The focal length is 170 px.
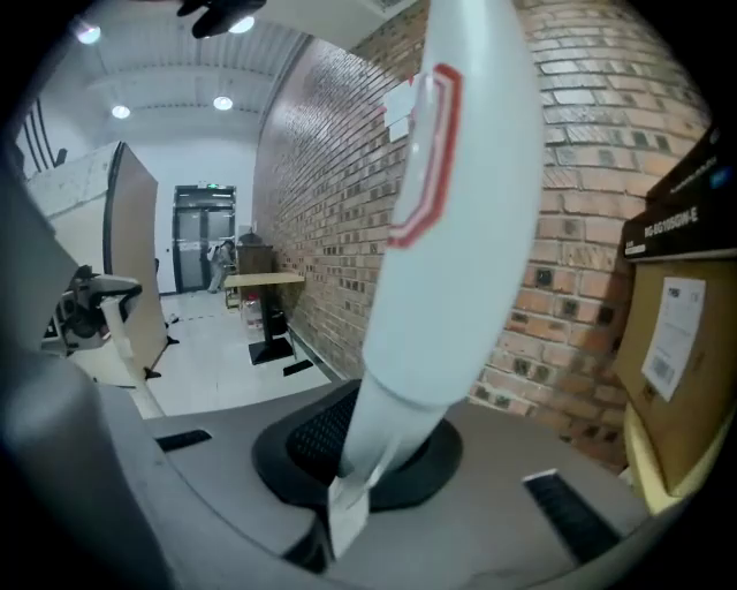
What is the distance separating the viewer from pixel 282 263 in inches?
75.96

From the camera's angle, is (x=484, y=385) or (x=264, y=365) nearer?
(x=484, y=385)

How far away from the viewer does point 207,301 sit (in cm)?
314.7

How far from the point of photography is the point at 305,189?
4.116ft

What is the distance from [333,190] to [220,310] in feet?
10.117

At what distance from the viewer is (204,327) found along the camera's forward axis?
1881 mm

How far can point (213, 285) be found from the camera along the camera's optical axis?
152.05 inches

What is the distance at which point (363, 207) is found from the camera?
2.489 feet

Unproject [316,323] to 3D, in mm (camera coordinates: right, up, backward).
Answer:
(-361, -241, -1318)

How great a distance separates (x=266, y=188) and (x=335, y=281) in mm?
2864

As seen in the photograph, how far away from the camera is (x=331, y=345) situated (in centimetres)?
115.8

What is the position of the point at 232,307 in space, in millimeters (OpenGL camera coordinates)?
(-2470, -280, -2837)

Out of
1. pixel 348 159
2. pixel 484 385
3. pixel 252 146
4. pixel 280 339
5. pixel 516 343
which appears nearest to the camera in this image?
pixel 516 343

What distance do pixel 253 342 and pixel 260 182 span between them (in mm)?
3531

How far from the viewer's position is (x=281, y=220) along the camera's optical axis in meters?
1.856

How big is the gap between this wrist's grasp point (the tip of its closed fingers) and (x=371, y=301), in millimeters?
685

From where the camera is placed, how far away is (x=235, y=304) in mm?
2865

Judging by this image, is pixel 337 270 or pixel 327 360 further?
pixel 327 360

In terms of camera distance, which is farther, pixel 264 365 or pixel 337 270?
pixel 264 365

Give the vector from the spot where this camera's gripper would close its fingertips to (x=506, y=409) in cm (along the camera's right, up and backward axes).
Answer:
(43.4, -29.6, -26.1)

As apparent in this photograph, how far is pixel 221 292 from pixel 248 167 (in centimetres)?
411.9

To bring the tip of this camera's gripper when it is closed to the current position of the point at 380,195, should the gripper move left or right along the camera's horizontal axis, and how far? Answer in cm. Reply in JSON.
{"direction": "right", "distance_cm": 8.3}

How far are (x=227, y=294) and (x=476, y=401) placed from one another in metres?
4.006

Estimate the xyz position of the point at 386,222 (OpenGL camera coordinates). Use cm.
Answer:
(9.6, 28.0, -66.8)

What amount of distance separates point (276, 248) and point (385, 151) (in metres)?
1.925

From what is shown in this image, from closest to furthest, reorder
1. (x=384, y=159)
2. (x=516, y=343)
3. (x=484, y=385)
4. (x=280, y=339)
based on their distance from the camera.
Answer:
(x=516, y=343) < (x=484, y=385) < (x=384, y=159) < (x=280, y=339)

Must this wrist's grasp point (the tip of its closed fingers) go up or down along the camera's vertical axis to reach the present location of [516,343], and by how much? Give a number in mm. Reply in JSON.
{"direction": "down", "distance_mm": 83}
